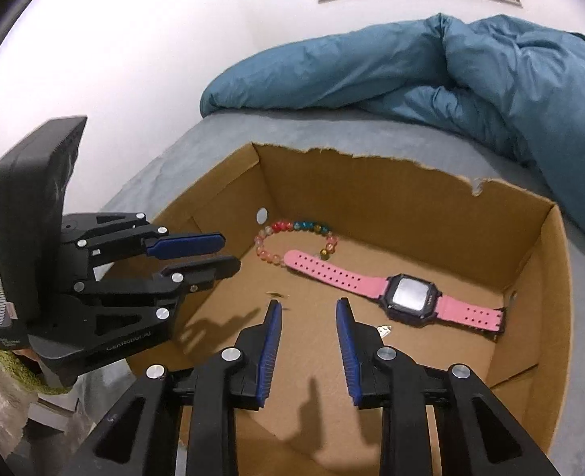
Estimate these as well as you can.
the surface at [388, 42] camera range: 344 millimeters
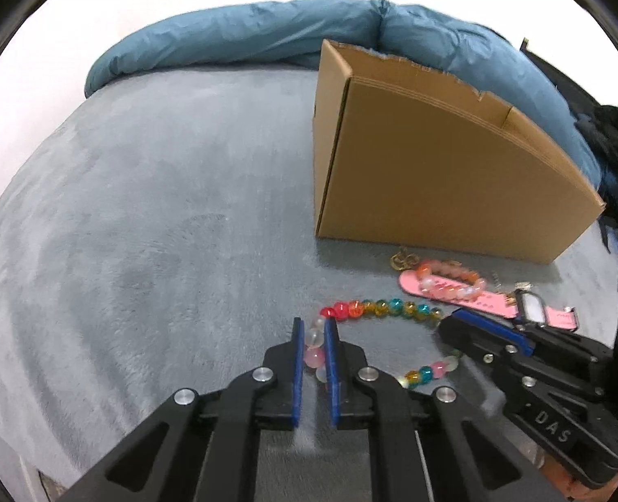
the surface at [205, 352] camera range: 116 millimeters
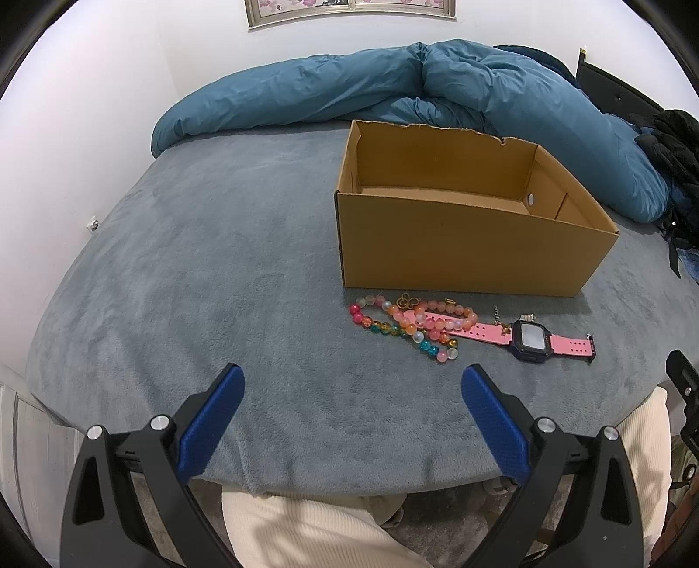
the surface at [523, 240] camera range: 195 millimeters
